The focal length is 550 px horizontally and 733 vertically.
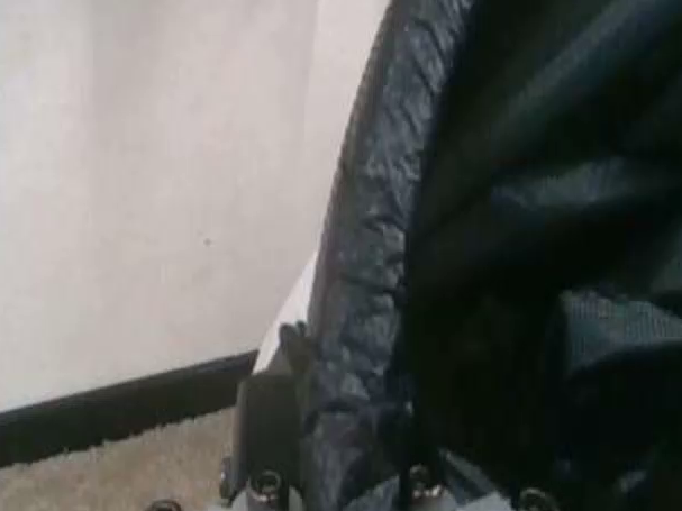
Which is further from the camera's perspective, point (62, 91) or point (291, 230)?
point (291, 230)

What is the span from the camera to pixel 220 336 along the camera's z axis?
1.929 feet

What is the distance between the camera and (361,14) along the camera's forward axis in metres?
0.50

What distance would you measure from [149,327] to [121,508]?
0.14 metres

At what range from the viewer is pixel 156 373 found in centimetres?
56.8

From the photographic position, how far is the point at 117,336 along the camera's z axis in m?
0.53

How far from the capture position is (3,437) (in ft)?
1.65

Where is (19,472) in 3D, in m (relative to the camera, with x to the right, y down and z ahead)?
(-0.330, 0.166, 0.513)

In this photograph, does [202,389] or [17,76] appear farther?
[202,389]

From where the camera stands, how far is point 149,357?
0.56 meters

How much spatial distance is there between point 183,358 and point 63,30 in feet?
0.92

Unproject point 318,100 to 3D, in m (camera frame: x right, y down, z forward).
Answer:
(-0.022, -0.107, 0.519)

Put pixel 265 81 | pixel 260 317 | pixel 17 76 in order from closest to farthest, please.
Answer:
1. pixel 17 76
2. pixel 265 81
3. pixel 260 317

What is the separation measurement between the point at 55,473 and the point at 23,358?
0.10 meters

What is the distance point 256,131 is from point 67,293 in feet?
0.69

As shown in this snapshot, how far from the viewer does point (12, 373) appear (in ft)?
1.62

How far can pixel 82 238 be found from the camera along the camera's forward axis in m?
0.47

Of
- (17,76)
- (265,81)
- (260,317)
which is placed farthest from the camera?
(260,317)

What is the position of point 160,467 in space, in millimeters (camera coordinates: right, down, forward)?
(-189, 167, 543)

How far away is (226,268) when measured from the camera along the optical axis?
555 mm

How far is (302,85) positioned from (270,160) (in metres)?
0.06

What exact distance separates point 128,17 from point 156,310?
0.22m

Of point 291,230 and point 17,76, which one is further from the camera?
point 291,230
